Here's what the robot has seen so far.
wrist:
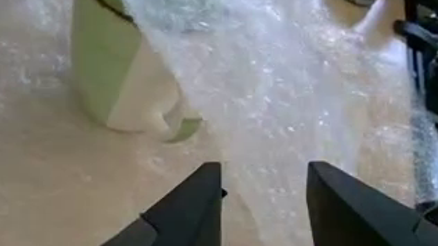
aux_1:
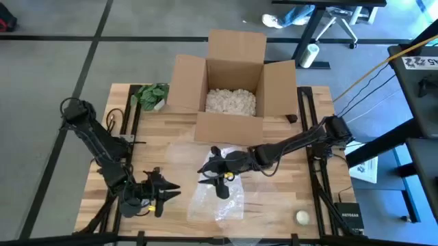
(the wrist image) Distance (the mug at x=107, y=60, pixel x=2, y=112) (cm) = 9.0
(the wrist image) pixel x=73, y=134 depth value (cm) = 29.4
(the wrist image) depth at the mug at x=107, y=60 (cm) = 24.9
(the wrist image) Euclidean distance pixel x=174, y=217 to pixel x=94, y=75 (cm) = 20.6
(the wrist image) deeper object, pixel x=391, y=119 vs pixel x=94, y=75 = pixel x=391, y=119
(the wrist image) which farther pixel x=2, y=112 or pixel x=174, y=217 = pixel x=2, y=112
